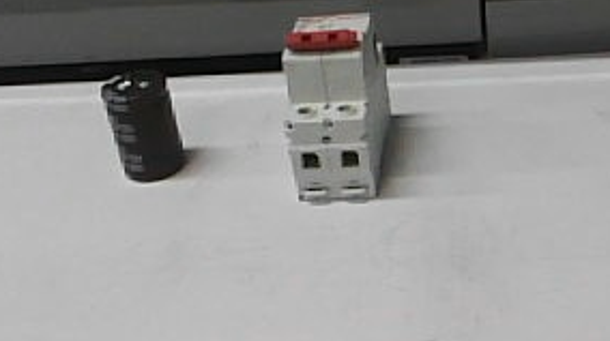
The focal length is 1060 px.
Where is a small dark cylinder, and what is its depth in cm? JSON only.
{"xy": [138, 101], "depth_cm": 47.9}
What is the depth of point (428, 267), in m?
0.43
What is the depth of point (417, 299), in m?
0.41
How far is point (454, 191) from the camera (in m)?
0.47
